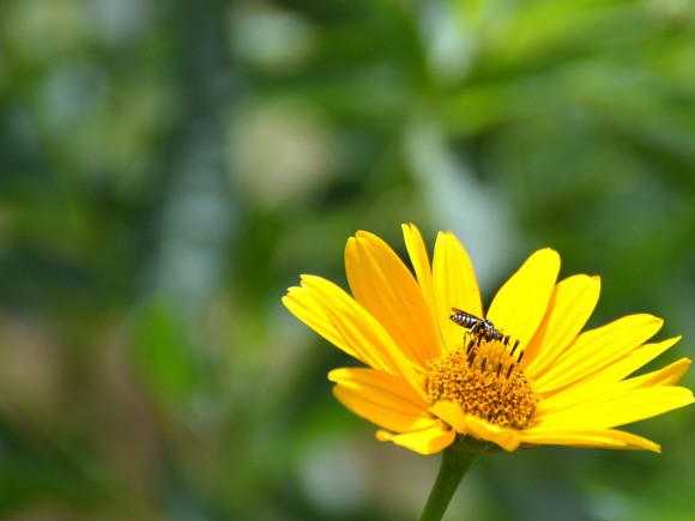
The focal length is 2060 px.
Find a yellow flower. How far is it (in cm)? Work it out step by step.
Position in the image: (484, 358)
Edges: (283, 301), (693, 398)
Apparent size = √((693 - 283)² + (398 - 301)²) = 421 px
Physical size ≈ 6.0 cm
Distance = focal length × physical size / apparent size = 2060 × 6.0 / 421 = 29.4 cm
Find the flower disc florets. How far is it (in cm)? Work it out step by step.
Position in the image: (483, 383)
Edges: (427, 362), (536, 404)
Apparent size = √((536 - 427)² + (404 - 362)²) = 117 px
Physical size ≈ 1.7 cm
Distance = focal length × physical size / apparent size = 2060 × 1.7 / 117 = 29.9 cm
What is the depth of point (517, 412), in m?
0.297
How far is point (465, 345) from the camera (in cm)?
31.4
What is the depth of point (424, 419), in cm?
27.6
